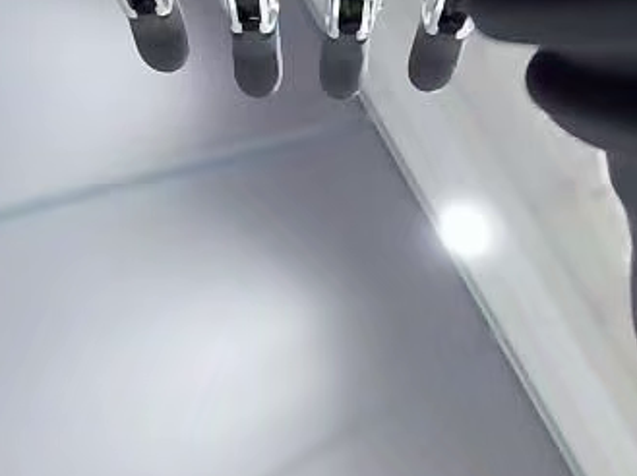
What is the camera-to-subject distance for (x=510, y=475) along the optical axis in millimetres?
2323

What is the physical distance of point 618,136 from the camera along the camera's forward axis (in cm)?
8.6

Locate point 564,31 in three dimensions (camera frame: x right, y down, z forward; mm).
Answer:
(32, -27, 72)

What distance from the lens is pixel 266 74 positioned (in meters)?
0.274

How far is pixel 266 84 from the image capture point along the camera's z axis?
11.11 inches

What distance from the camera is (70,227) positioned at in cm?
229.7

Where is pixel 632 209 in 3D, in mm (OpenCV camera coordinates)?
(74, -6, 131)

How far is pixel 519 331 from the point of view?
171.7cm

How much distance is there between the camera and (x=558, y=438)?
1845mm

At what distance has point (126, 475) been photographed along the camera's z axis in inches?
80.36

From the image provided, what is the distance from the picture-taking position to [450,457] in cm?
229.5
